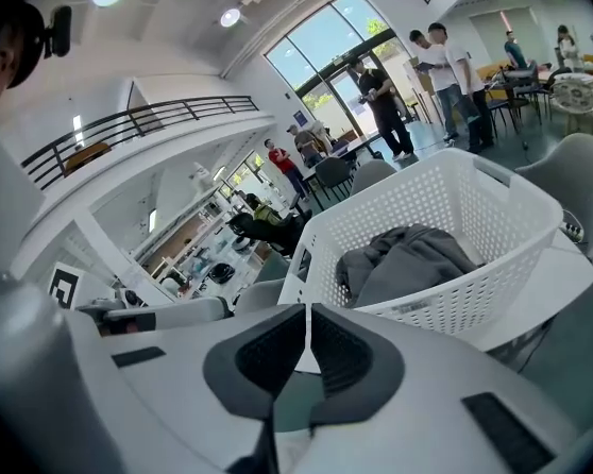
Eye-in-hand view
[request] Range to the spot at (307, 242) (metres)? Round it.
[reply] approximately 0.35 metres
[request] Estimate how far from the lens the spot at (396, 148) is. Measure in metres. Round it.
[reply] approximately 2.39 metres
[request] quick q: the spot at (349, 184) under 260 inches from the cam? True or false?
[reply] true
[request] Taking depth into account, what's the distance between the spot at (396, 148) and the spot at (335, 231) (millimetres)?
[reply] approximately 3113 millimetres
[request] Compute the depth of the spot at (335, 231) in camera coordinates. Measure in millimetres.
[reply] approximately 400 millimetres
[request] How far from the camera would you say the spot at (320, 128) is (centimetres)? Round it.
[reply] approximately 413 centimetres
